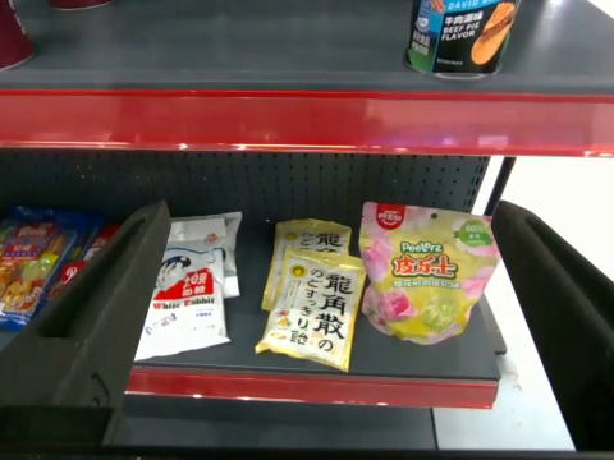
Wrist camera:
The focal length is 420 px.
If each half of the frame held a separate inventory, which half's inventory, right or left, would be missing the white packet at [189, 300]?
right
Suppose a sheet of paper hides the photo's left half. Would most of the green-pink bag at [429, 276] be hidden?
no
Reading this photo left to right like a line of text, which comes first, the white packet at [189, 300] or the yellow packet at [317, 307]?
the white packet
